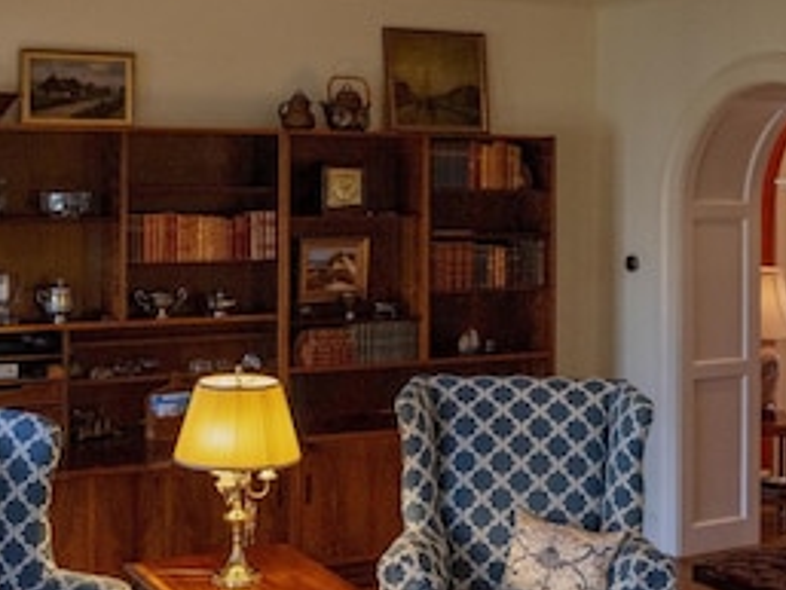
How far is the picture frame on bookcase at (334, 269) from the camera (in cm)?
643.4
